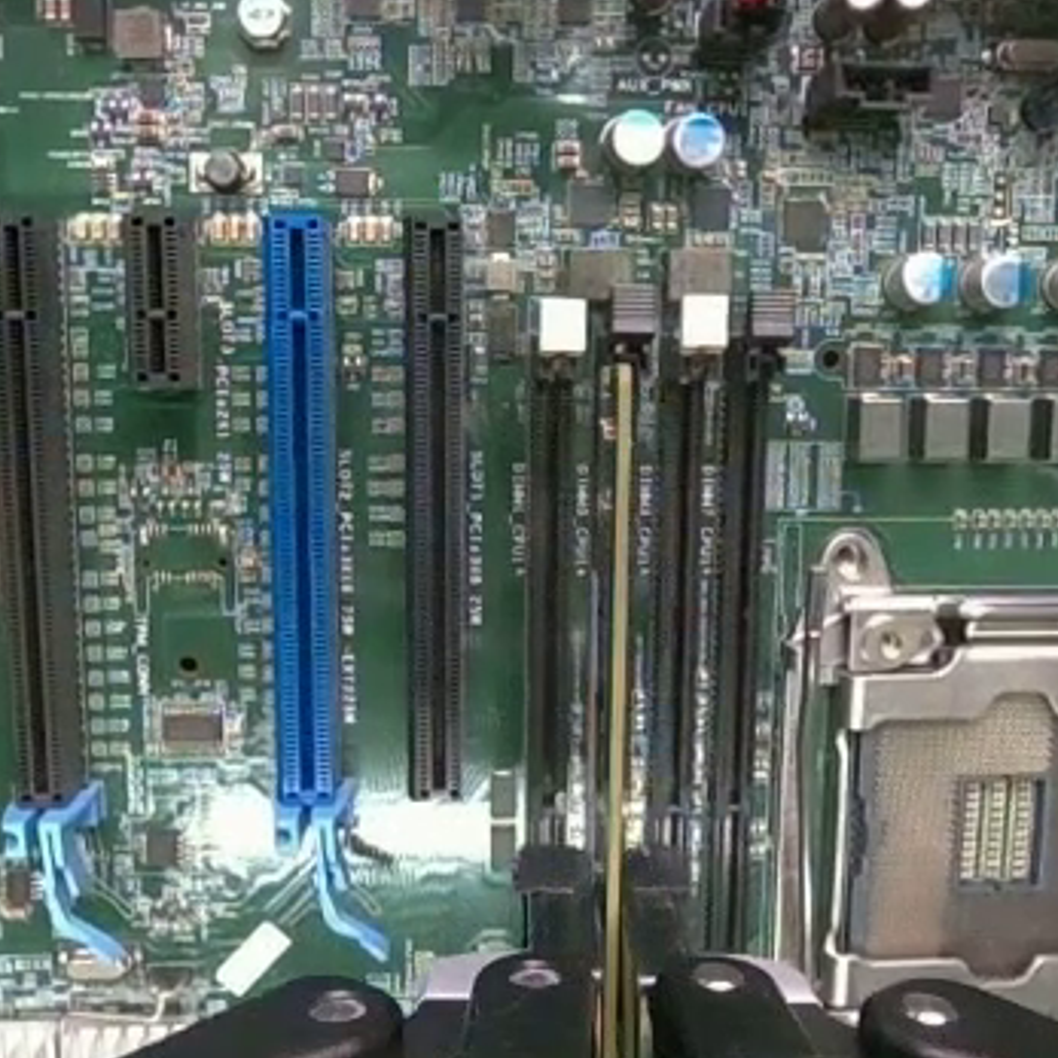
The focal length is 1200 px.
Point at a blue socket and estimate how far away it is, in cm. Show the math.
Pixel: (297, 510)
Edges: (295, 211), (309, 811)
Span in the image = √((309 - 295)² + (811 - 211)²) = 600 px
Real span ≈ 9.3 cm
Distance from the camera = focal length · real span / span in the image = 1200 · 9.3 / 600 = 18.6 cm
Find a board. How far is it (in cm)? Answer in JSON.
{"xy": [166, 83], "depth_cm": 18.2}
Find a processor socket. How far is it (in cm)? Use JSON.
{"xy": [1013, 785], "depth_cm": 20.7}
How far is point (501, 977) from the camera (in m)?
0.11
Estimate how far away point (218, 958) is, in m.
0.20
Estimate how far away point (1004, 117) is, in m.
0.19
